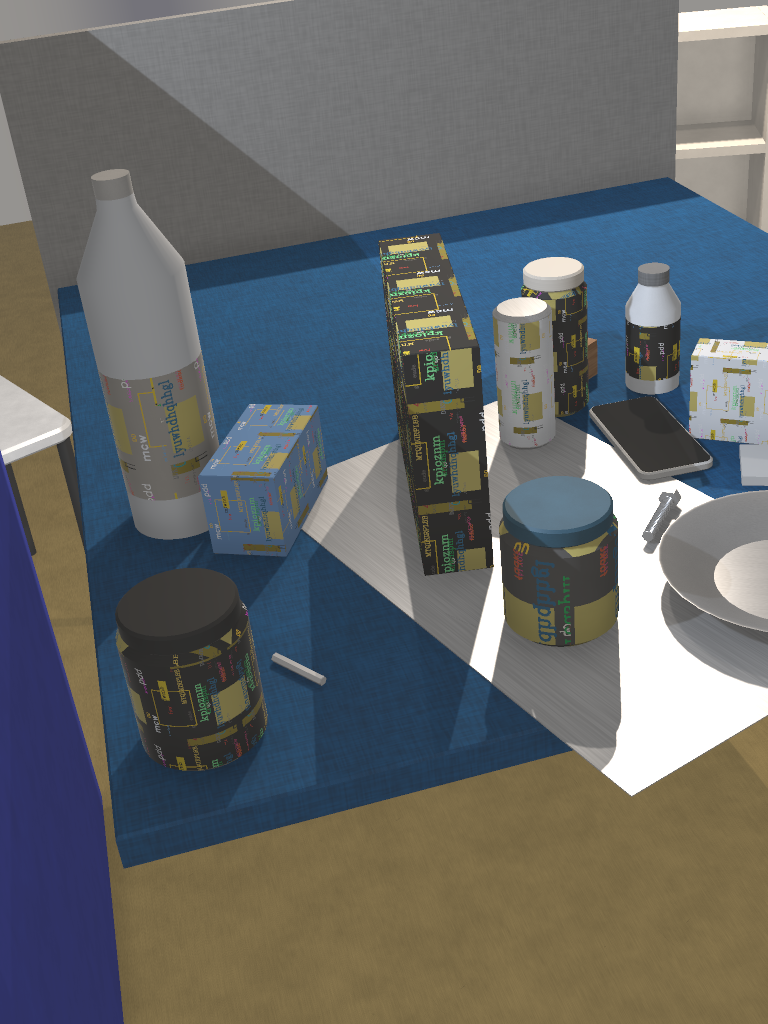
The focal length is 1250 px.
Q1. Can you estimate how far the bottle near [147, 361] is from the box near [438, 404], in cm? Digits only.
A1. 25.0

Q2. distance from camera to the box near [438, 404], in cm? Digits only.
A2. 92.9

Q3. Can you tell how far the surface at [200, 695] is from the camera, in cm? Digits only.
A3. 79.8

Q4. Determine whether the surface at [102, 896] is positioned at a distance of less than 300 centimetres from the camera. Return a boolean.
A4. true

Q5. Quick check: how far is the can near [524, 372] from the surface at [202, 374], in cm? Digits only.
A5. 28.9

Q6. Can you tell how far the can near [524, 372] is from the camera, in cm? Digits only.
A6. 112.5

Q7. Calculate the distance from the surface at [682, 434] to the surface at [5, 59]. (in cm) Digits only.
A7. 96.9

